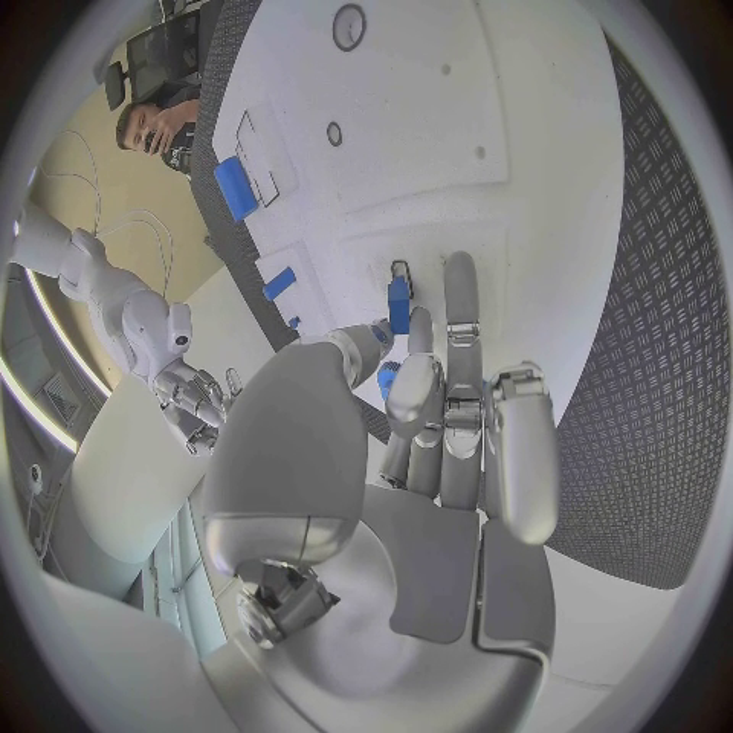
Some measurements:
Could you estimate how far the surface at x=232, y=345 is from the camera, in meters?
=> Depth: 1.320m.
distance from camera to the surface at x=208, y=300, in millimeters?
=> Somewhere near 1161mm.
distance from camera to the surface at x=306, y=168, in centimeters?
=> I'd estimate 12.4cm.
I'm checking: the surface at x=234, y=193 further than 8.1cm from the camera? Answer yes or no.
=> yes
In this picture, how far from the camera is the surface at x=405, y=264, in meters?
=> Close to 0.117m.
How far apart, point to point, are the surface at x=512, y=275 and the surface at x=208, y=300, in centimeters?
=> Around 165.8cm, point to point.
